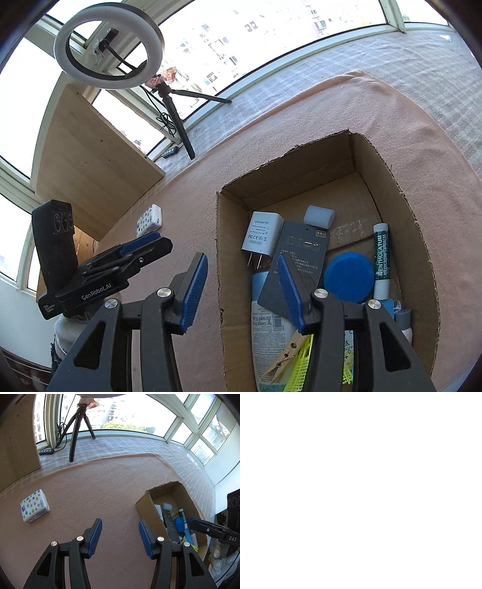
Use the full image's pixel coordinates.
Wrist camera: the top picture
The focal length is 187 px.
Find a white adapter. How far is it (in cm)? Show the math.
Position in the image: (262, 232)
Endpoints: (245, 233), (277, 243)
Size in pixels = √((277 - 245)² + (243 - 233)²) = 34 px
True size ≈ 3.6 cm
Distance from the camera = focal length · true size / size in pixels = 187 · 3.6 / 34 = 19.8 cm
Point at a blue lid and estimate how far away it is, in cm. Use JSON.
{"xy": [348, 276], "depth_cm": 13.8}
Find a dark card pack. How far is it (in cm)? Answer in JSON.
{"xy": [301, 250], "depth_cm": 17.5}
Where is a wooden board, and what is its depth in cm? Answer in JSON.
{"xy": [90, 157], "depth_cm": 38.9}
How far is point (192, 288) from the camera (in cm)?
8.3
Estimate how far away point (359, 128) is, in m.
0.208
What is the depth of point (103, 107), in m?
0.372
